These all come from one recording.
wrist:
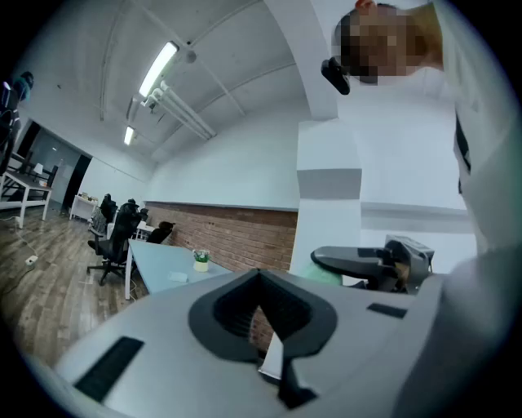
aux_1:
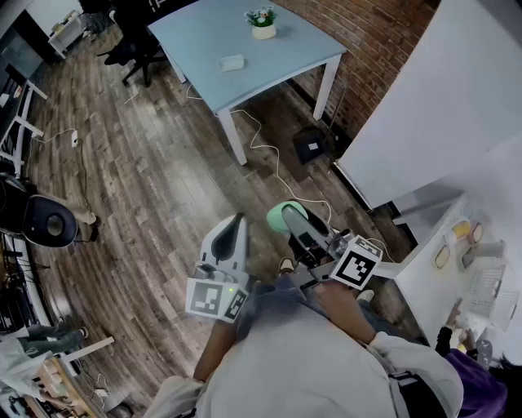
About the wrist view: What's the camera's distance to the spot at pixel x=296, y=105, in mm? Close to 1316 millimetres.
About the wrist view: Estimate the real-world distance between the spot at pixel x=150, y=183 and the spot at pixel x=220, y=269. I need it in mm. About 4688 millimetres.
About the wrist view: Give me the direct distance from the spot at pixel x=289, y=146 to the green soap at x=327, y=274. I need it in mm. My estimate is 1262 millimetres.
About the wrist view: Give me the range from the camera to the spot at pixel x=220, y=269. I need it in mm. Maybe 1099 millimetres.
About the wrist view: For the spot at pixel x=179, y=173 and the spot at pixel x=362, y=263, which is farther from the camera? The farther one is the spot at pixel x=179, y=173.
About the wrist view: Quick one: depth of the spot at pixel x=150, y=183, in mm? The spot at pixel x=150, y=183 sits about 3600 millimetres away.
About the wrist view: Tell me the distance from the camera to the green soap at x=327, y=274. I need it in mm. Estimated at 118 millimetres.
